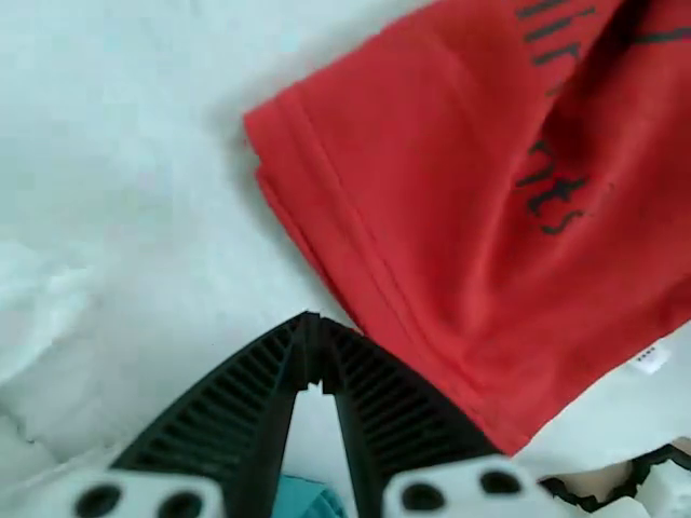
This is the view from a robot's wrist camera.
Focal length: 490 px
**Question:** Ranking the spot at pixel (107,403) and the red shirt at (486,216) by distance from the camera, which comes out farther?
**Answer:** spot at pixel (107,403)

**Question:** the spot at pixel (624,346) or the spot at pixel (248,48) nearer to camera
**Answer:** spot at pixel (248,48)

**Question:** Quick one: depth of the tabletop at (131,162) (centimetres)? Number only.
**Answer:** 15

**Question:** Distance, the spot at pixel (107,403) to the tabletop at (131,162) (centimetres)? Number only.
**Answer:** 10

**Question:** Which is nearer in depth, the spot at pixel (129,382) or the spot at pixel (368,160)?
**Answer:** spot at pixel (368,160)

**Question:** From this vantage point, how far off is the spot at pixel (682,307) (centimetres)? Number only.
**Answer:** 18

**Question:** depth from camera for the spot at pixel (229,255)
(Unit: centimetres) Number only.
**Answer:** 17

